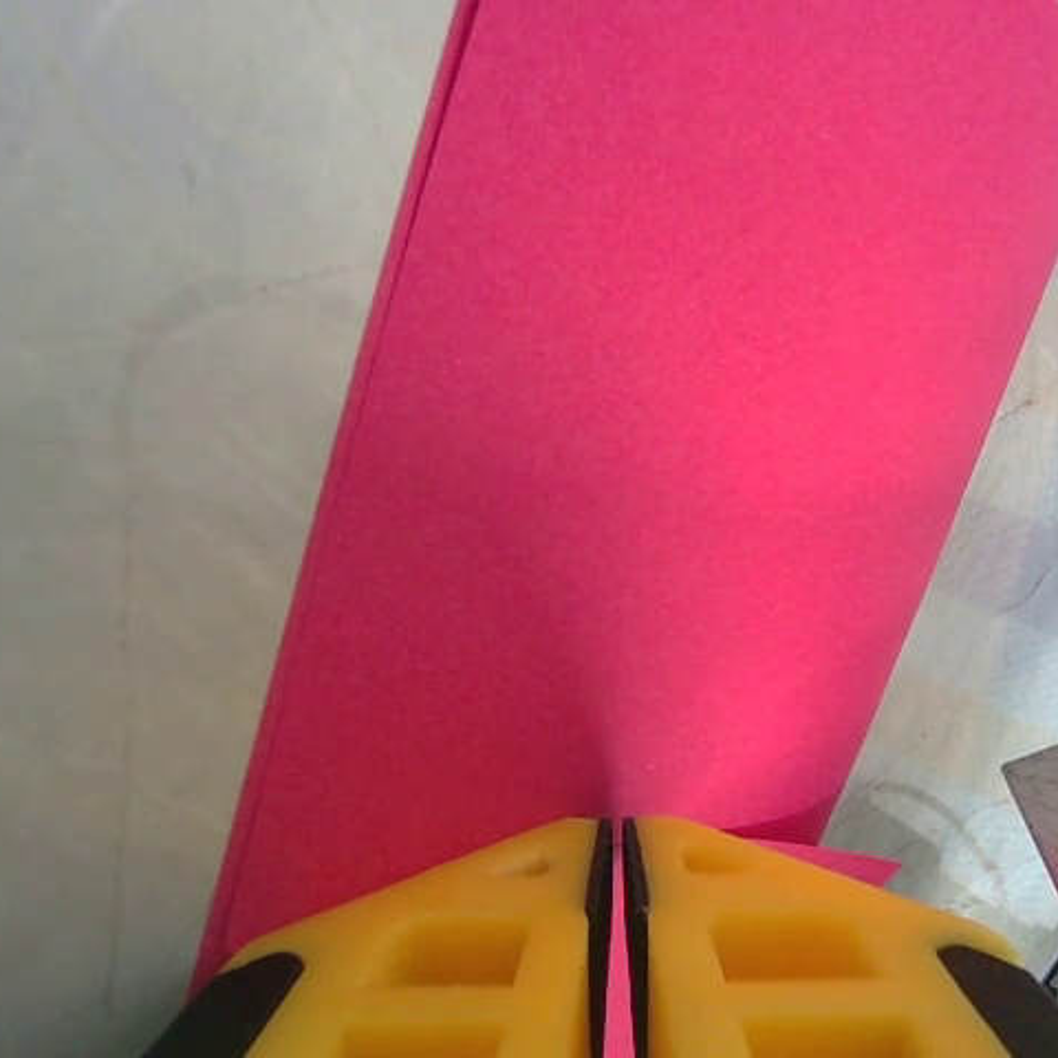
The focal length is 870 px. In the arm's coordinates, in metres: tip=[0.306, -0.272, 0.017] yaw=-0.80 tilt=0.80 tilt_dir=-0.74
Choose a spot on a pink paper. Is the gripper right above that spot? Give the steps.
Pink paper: pixel (719, 263)
Where the gripper would land: (595, 845)
Gap right in the image ≈ 0.015 m
Gap up in the image ≈ 0.060 m
Image right, in the arm's axes = (cos(yaw), sin(yaw)) = (cos(-0.80), sin(-0.80)) = (0.697, -0.717)
Image up, in the arm's axes = (-sin(yaw), cos(yaw)) = (0.717, 0.697)
Move = gap right × image right + gap up × image up = 0.015 × (0.697, -0.717) + 0.060 × (0.717, 0.697) = (0.053, 0.031) m
Goal = tip + move = (0.306, -0.272) + (0.053, 0.031) = (0.359, -0.241) m
Length of the move = √(0.053² + 0.031²) = 0.061 m
Lined up (within 0.02 m)? 0.061 ≥ 0.02, so no
